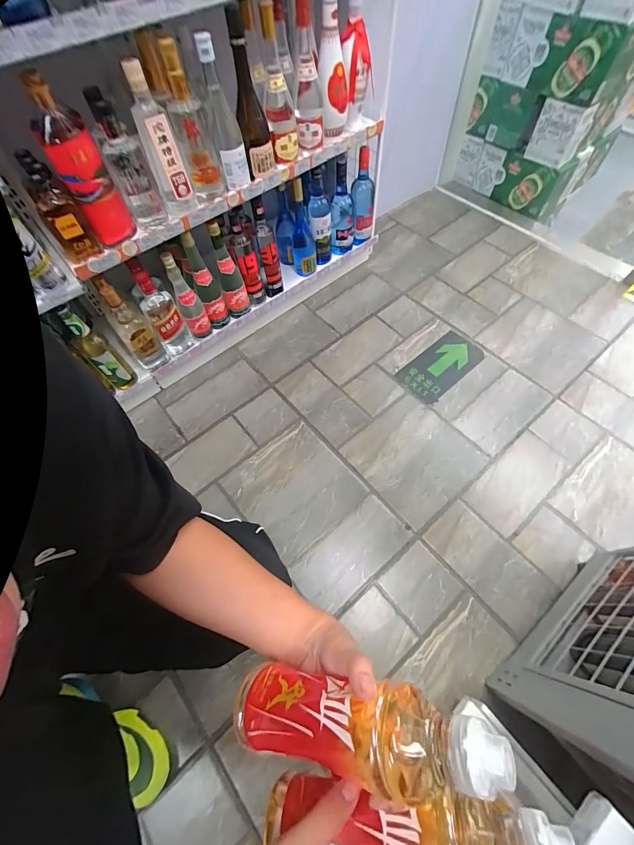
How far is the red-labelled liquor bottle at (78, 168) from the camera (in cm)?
64.5
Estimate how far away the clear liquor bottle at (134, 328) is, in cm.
89.3
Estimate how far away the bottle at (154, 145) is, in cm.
69.2
